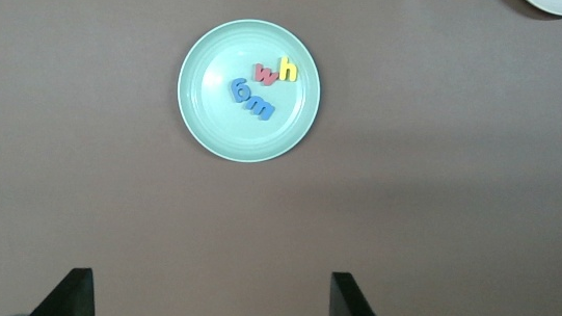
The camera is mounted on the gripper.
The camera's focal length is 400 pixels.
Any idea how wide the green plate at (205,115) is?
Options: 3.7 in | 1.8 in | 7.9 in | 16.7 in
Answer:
7.9 in
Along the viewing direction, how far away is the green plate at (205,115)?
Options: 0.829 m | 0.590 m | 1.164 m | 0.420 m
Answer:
0.590 m
